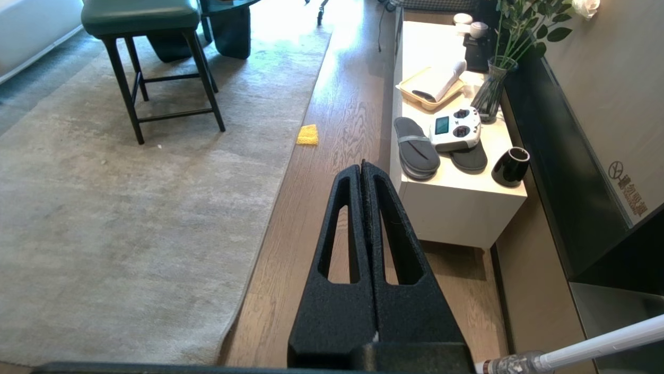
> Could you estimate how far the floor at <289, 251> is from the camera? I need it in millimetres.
1321 millimetres, roughly.
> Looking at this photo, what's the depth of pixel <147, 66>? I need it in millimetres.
Close to 2137 millimetres.
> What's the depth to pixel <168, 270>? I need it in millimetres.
Pixel <168, 270> sits about 1245 millimetres away.
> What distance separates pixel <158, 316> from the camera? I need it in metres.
Pixel <158, 316> sits about 1.134 metres away.
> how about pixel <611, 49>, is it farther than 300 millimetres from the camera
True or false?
true
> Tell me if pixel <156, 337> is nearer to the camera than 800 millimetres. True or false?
false
